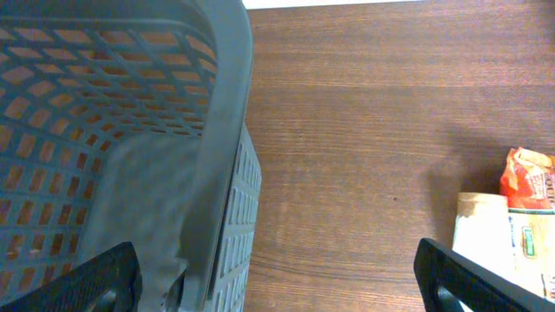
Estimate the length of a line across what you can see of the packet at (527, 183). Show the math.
Real size ≈ 6.5 cm
Opposite edges: (527, 149), (527, 208)
Size in the image = 208 − 149 = 59 px
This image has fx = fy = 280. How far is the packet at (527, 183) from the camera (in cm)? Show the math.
Distance from the camera = focal length × real size / size in the image = 280 × 6.5 / 59 = 30.8 cm
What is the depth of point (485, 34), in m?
0.413
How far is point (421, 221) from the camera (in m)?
0.364
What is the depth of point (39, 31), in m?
0.217
